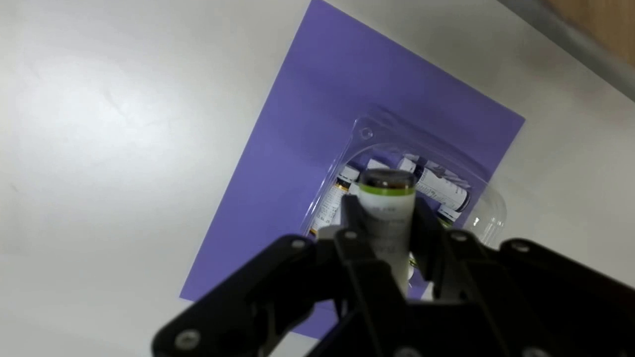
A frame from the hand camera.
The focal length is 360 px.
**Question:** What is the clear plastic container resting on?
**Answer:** The clear plastic container is resting on the purple sheet.

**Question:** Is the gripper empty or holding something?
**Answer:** holding something

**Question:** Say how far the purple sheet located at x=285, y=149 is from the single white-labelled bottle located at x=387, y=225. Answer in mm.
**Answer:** Somewhere around 224 mm.

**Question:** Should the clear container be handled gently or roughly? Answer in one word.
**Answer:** Gently

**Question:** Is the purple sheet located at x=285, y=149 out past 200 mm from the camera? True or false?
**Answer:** true

